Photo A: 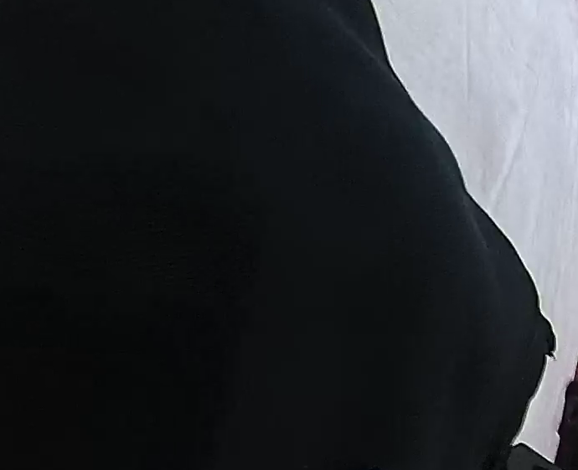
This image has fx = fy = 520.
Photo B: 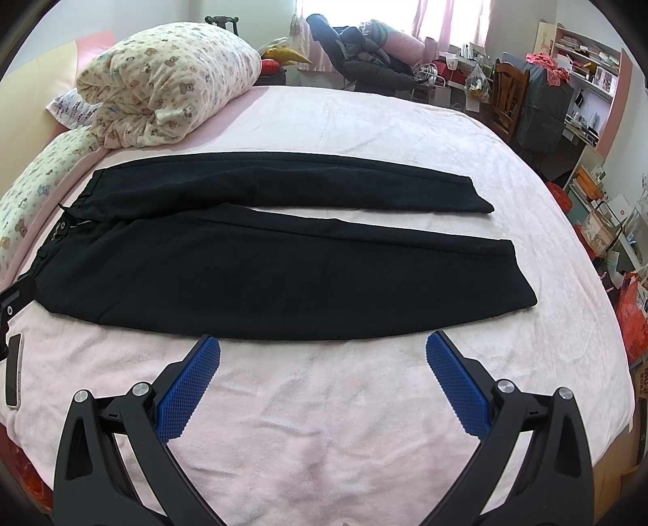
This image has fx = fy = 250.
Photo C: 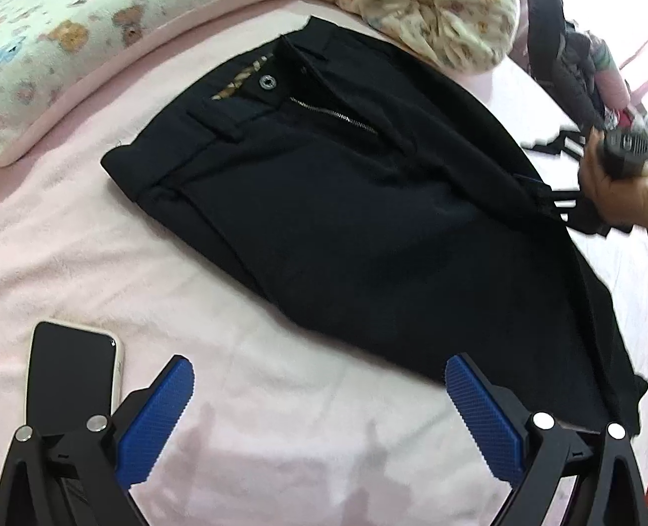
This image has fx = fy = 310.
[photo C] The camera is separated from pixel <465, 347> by 0.22 m.
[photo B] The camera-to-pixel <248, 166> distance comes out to 0.39 m.
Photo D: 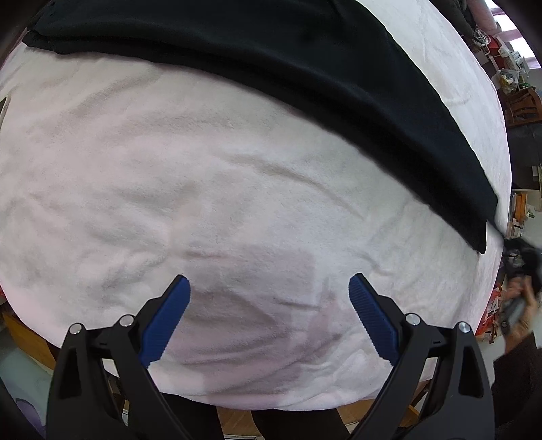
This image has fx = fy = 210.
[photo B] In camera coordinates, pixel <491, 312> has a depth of 0.28 m.
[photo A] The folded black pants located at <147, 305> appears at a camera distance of 0.09 m.
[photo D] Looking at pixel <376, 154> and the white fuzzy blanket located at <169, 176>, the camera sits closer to the white fuzzy blanket located at <169, 176>.
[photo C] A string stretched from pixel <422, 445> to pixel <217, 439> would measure 0.14 m.
